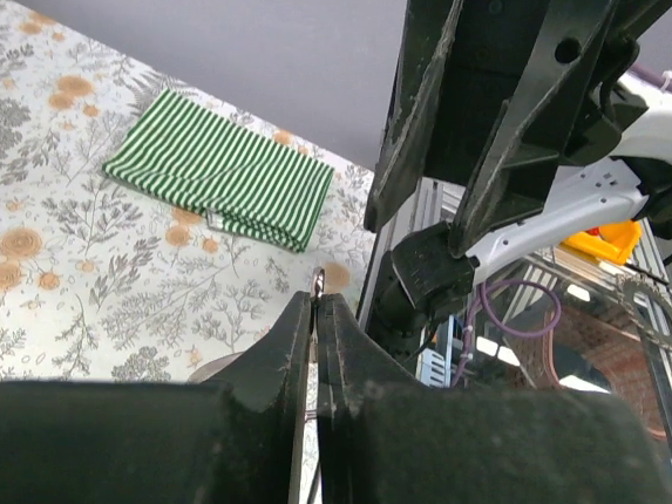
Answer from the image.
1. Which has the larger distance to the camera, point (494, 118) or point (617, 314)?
Point (617, 314).
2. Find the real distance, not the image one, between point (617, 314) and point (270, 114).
683 mm.
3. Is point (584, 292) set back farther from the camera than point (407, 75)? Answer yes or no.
Yes.
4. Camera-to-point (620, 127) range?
307 mm.
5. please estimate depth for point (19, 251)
453 mm.
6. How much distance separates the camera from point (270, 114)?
781 mm.
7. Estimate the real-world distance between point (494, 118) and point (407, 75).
47 mm.
